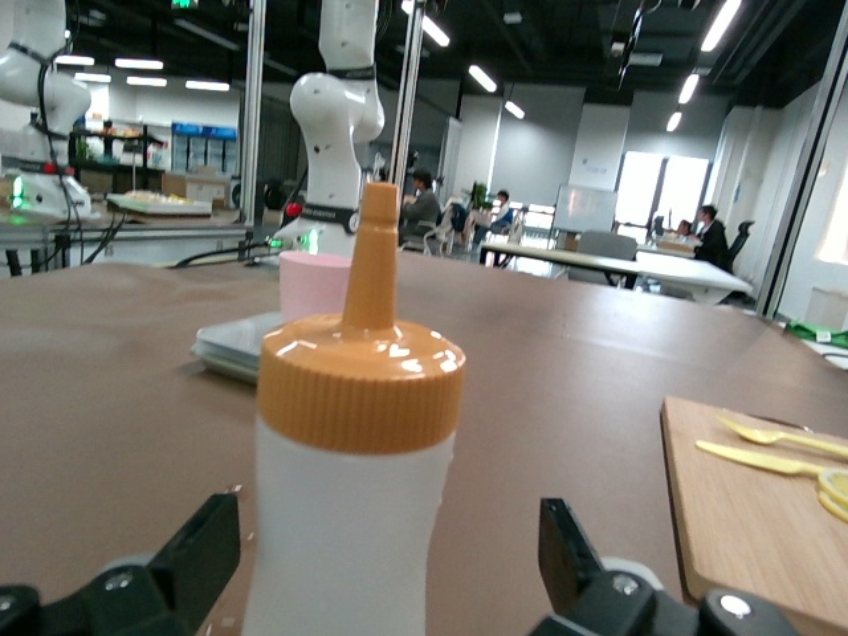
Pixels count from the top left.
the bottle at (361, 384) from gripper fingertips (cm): 7.2
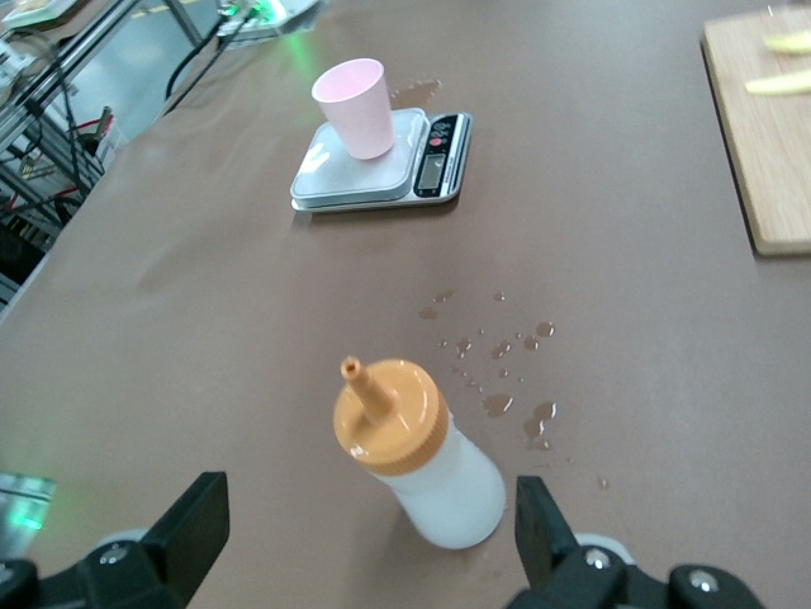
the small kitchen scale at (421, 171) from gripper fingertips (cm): 43.3
